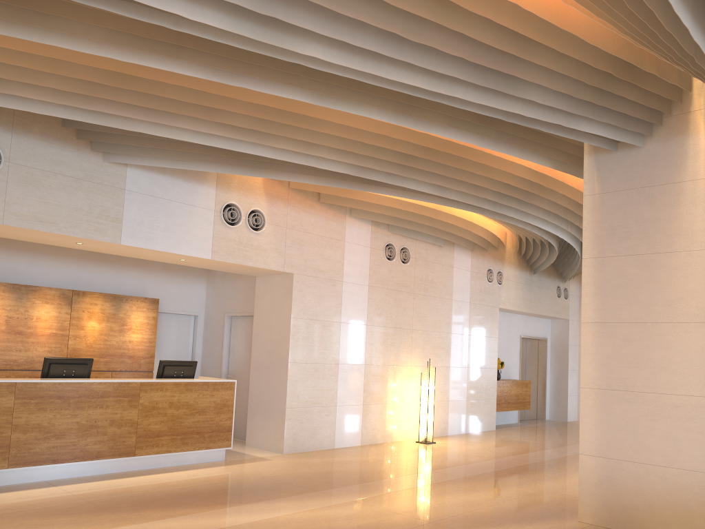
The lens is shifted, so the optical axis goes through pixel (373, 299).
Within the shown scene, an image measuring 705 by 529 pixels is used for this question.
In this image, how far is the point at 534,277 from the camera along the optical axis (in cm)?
1440

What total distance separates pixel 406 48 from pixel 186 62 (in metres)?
1.66

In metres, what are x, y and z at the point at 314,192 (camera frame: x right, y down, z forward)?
(-0.90, -1.63, 9.27)

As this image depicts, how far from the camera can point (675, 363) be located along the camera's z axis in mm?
5311

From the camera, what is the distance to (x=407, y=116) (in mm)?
5432

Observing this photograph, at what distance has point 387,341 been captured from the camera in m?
10.4

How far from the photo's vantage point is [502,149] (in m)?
6.00

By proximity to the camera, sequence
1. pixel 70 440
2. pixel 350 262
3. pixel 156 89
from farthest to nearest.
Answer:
pixel 350 262 → pixel 70 440 → pixel 156 89

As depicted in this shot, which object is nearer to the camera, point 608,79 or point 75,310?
point 608,79

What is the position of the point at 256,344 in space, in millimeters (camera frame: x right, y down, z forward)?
(-1797, 679, 9360)

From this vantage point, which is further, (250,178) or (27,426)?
(250,178)

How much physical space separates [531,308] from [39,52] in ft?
37.5

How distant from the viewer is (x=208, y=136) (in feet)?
20.3

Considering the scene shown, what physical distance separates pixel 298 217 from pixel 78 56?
13.6ft

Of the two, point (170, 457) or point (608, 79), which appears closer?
point (608, 79)

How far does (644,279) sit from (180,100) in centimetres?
463

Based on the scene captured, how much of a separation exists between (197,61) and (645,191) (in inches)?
159

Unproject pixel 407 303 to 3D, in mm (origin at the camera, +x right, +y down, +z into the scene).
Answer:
(610, 65, 10866)

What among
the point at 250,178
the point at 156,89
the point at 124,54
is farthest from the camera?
the point at 250,178

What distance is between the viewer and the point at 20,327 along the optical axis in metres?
8.24

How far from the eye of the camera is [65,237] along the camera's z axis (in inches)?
266

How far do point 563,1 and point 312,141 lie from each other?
2.95 meters

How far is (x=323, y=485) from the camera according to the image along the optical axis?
6.77m
